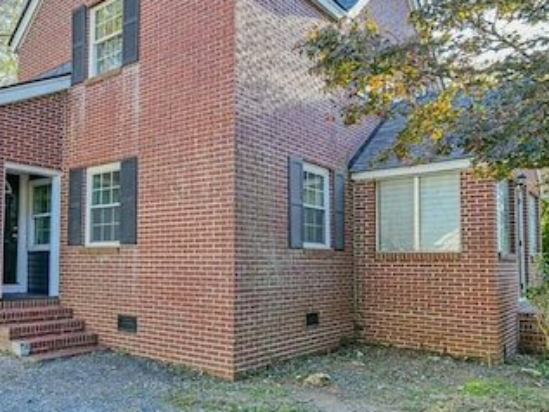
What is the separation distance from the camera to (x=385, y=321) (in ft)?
30.5

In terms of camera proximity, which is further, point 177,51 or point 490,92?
point 177,51

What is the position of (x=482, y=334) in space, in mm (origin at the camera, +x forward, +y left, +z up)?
(8320, -2998, -1896)

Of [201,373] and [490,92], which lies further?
[201,373]

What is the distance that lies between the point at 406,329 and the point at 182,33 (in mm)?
5849

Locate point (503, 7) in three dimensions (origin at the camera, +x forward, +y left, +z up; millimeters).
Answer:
(5281, -2081, 1836)

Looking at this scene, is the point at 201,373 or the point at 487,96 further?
the point at 201,373

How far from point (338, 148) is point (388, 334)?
3308 millimetres

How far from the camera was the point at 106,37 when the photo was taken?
29.6ft

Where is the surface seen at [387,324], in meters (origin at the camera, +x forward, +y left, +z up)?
(9.26, -1.83, -1.98)

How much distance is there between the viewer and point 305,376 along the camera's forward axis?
23.3ft

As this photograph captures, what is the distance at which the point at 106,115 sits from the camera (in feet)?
28.4

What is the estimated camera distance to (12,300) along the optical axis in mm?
8576

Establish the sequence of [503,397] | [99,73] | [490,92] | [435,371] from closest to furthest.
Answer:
[490,92] → [503,397] → [435,371] → [99,73]

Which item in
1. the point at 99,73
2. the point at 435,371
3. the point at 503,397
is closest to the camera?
the point at 503,397

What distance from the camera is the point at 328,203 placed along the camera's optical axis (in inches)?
367

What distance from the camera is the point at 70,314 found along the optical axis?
8613mm

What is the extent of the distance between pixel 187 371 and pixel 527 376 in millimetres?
4458

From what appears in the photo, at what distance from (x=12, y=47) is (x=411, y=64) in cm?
973

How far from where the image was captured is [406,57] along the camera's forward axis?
569 cm

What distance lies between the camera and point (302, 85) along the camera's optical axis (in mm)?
8789

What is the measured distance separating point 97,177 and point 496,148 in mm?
6142

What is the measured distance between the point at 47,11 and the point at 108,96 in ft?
11.1
